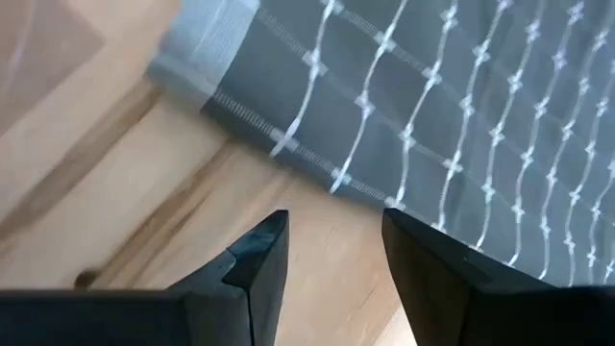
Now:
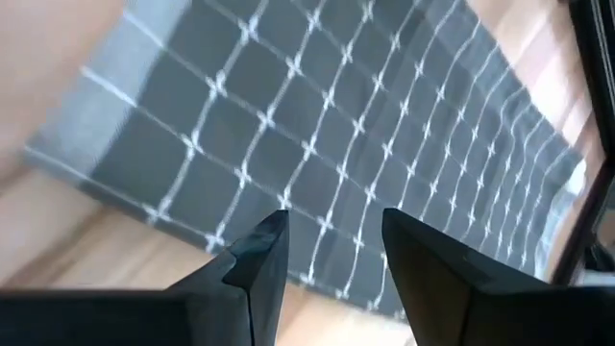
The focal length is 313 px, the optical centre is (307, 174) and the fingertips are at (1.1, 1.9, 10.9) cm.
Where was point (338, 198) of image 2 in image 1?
[466, 137]
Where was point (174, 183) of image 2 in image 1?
[302, 107]
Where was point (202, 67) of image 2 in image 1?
out of view
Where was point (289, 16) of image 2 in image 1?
out of view
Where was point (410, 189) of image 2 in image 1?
[541, 132]
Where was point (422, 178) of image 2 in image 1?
[554, 119]
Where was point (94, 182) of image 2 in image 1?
[223, 96]
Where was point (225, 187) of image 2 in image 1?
[349, 119]
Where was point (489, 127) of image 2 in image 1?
out of view
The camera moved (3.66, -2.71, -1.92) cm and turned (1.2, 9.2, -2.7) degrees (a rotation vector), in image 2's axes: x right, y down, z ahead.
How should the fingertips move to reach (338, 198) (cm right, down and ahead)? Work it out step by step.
In image 1: (466, 137)
Lens distortion: small
Without the rotation = (466, 137) rotated by (-1.2, -9.2, 2.7) degrees = (408, 152)
Shift in x = 408 − 338 = 70 px
Pixels from centre = 408 − 307 = 101 px
Depth = (focal length × move right − pixels from centre × move ahead) / shift = (313 × 3.66 − 101 × (-1.92)) / 70 = (1145.58 − (-193.92)) / 70 = 1339.5 / 70 = 19.1 cm
Right of the camera = (x − centre x) × depth / focal length = (338 − 307) × 19.1 / 313 = 1.9 cm
Down from the camera = (y − centre y) × depth / focal length = (198 − 174) × 19.1 / 313 = 1.5 cm
Offset = (right, down, depth) − fingertips = (1.9, 1.5, 19.1) − (1.1, 1.9, 10.9) = (0.8, -0.4, 8.2) cm
Between the fingers? no
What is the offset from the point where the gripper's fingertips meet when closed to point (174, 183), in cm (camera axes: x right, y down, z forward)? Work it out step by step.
In image 1: (302, 107)
Lens distortion: small
Without the rotation = (302, 107) rotated by (-1.2, -9.2, 2.7) degrees = (254, 112)
Shift in x = 254 − 174 = 80 px
Pixels from centre = 254 − 307 = -53 px
Depth = (focal length × move right − pixels from centre × move ahead) / shift = (313 × 3.66 − (-53) × (-1.92)) / 80 = (1145.58 − 101.76) / 80 = 1043.82 / 80 = 13.0 cm
Right of the camera = (x − centre x) × depth / focal length = (174 − 307) × 13.0 / 313 = -5.5 cm
Down from the camera = (y − centre y) × depth / focal length = (183 − 174) × 13.0 / 313 = 0.4 cm
Offset = (right, down, depth) − fingertips = (-5.5, 0.4, 13.0) − (1.1, 1.9, 10.9) = (-6.6, -1.5, 2.1) cm
Between the fingers? no
